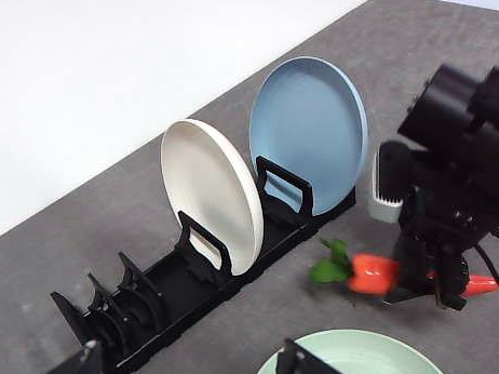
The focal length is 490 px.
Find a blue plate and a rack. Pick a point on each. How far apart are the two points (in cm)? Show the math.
Blue plate: pixel (307, 127), depth ≈ 64.6 cm
Rack: pixel (156, 303), depth ≈ 63.1 cm
Gap in the image plane ≈ 30.4 cm
Depth gap = 64.6 - 63.1 = 1.5 cm
Total distance = √(gap in the image plane² + depth gap²) = √(30.4² + 1.5²) = 30.4 cm
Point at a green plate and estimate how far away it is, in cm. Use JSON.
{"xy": [376, 360], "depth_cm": 50.9}
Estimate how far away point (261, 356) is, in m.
0.564
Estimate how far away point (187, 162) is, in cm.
62.9
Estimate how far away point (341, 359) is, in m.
0.522
